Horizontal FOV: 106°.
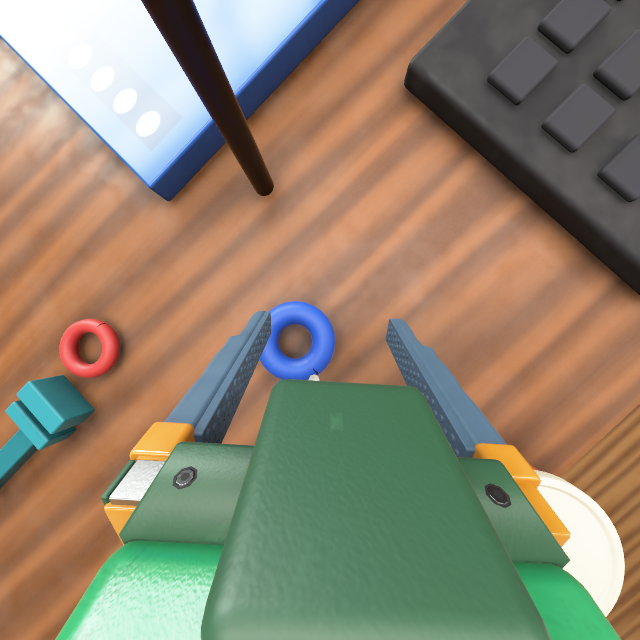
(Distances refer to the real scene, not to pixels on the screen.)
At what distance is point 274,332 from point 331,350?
5.4cm

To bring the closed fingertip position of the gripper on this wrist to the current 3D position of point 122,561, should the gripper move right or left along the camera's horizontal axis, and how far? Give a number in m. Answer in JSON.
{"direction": "left", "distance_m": 0.038}

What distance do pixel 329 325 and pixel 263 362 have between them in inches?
2.71

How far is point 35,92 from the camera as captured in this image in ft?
0.856

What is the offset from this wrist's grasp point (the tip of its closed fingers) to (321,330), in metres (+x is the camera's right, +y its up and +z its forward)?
(-0.005, -0.005, 0.045)

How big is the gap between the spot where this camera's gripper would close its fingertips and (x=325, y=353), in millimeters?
52

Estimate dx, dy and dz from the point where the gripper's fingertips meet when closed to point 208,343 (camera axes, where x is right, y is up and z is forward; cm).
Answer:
(-11.9, -2.0, 7.4)

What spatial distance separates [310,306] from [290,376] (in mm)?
65

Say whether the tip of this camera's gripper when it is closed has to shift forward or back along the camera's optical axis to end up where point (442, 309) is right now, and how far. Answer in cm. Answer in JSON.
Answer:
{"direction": "forward", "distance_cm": 5.9}

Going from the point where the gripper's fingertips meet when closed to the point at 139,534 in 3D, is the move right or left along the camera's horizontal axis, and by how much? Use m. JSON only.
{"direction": "left", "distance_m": 0.038}

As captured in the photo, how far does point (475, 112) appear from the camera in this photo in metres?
0.205

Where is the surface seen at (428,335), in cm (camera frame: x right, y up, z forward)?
(10.3, -1.5, 22.8)

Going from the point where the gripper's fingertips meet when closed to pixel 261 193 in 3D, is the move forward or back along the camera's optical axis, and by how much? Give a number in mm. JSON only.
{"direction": "forward", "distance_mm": 69}

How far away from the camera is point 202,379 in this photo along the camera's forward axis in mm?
96

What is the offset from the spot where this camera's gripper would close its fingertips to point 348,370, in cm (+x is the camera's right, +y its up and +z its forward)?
(2.1, -4.5, 6.4)

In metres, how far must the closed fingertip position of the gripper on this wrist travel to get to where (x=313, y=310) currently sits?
0.052

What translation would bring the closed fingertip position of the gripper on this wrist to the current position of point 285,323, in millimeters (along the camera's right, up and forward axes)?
(-38, 1, 51)

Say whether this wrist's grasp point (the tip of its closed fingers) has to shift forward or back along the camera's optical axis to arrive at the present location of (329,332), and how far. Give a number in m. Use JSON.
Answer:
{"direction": "forward", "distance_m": 0.047}

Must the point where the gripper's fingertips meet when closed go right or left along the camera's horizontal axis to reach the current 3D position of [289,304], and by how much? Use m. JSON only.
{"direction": "left", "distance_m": 0.034}

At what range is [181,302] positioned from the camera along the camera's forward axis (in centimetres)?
24.5
